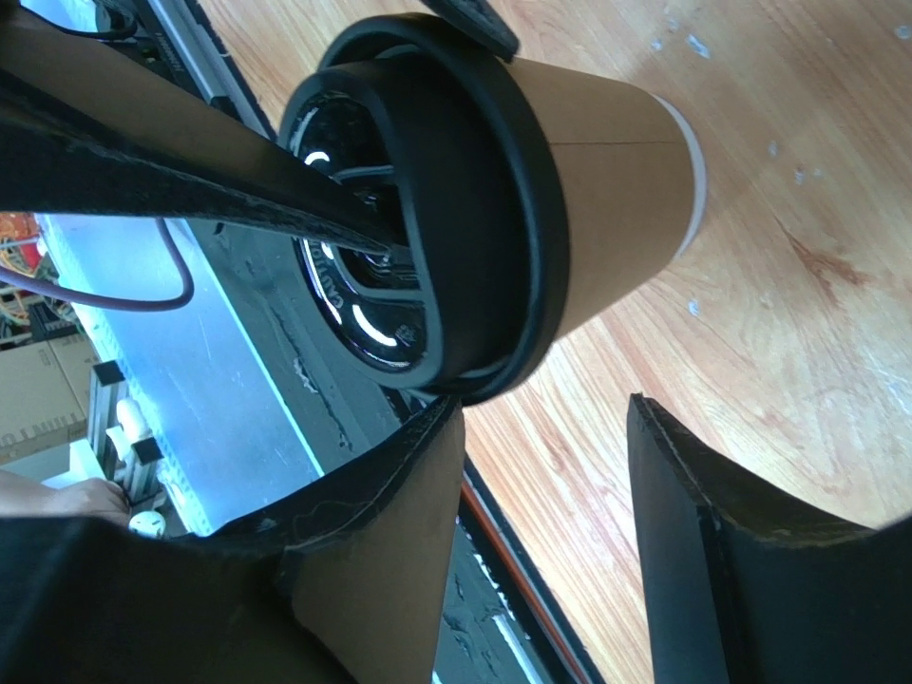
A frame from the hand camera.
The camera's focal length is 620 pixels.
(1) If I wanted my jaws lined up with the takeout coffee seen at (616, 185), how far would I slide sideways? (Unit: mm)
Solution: Around 16 mm to the right.
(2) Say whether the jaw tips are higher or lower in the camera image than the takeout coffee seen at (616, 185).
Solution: The jaw tips are lower in the camera image.
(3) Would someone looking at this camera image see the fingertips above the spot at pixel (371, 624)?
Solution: Yes.
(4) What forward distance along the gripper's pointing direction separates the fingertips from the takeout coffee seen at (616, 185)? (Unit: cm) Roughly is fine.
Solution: 3 cm more.
